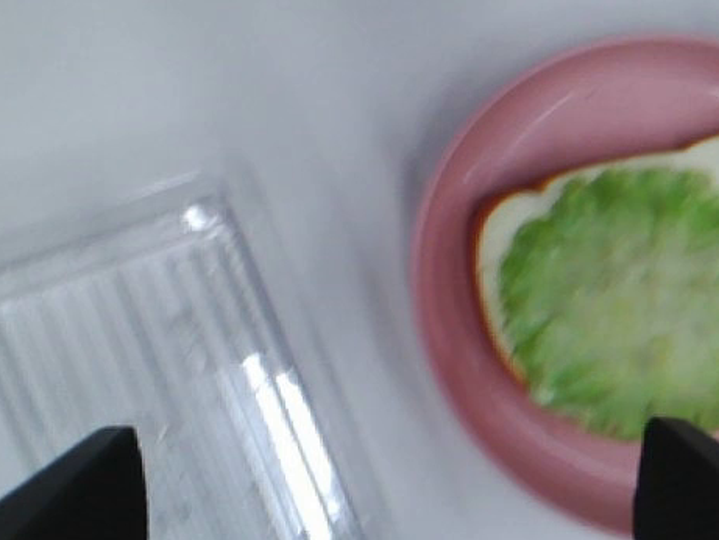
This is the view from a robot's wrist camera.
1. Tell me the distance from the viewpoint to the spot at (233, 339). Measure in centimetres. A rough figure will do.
33 cm
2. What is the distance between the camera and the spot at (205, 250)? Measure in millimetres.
334 mm
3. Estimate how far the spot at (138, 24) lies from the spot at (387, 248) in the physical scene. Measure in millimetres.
144 mm
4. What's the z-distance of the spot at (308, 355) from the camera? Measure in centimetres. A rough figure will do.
33 cm
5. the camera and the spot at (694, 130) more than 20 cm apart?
yes
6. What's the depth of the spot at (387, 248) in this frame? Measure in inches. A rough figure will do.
13 in
